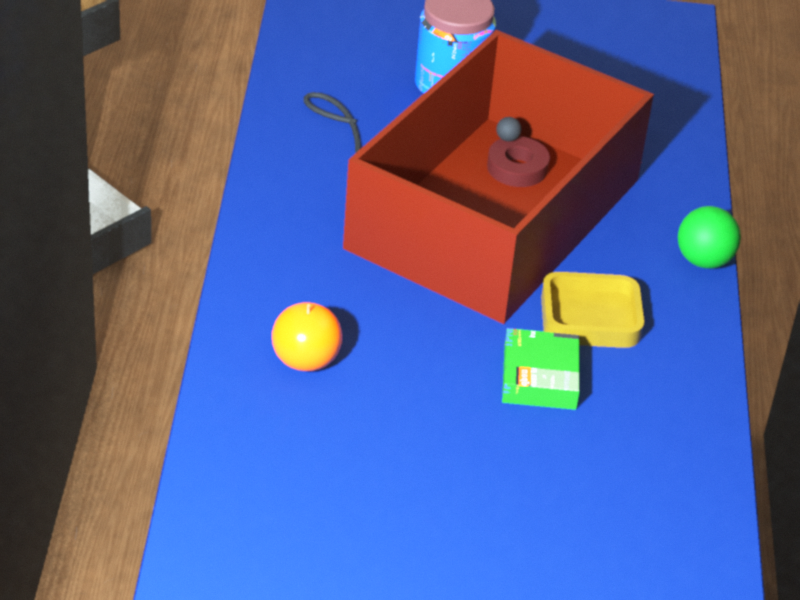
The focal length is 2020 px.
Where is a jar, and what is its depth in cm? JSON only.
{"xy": [450, 36], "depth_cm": 229.7}
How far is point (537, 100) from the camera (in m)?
2.28
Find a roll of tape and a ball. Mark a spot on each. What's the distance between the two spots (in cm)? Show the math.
Roll of tape: pixel (518, 170), depth ≈ 223.9 cm
Ball: pixel (709, 237), depth ≈ 212.3 cm
Gap across the image ≈ 20.9 cm
Depth gap = 223.9 − 212.3 = 11.6 cm
Distance = √(gap across the image² + depth gap²) = √(20.9² + 11.6²) = 23.9 cm
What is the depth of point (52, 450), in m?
2.76
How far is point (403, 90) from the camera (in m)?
2.38
